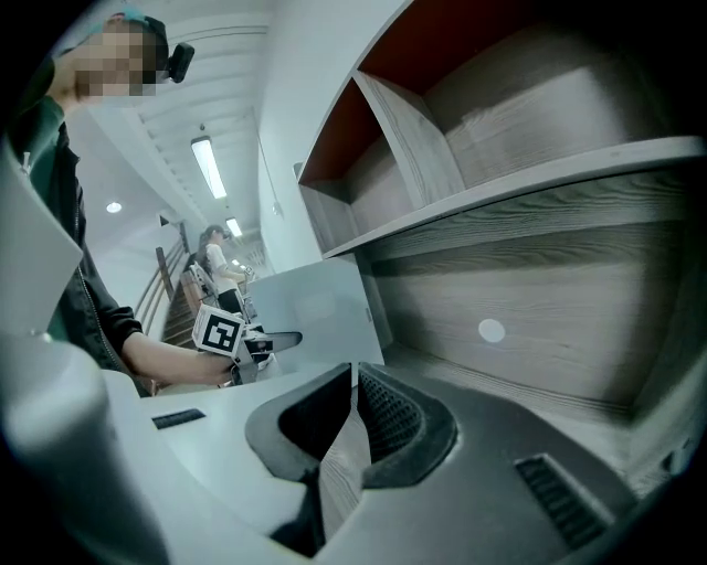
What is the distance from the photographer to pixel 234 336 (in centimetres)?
23.7

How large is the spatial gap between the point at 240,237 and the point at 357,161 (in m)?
4.25

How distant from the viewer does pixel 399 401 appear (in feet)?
0.22

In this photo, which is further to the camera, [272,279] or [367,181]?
[367,181]

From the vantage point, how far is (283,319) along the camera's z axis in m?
0.32

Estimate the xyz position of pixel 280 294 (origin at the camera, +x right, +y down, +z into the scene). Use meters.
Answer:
(-0.147, 0.023, 0.315)

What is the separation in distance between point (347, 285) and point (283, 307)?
0.469 feet

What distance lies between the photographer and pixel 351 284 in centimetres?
37.2

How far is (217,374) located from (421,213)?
1.328 ft

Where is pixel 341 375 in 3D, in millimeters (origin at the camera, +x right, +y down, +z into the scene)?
(-7, 56, 92)

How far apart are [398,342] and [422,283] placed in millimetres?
252

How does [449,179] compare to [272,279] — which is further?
[272,279]

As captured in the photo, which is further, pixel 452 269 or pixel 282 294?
pixel 282 294

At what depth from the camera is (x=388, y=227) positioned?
0.671 ft

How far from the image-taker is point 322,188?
0.42m

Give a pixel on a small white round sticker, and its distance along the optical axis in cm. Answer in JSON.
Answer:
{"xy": [491, 328], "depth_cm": 25.3}

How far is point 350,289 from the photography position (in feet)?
1.22

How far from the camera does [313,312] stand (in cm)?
33.9
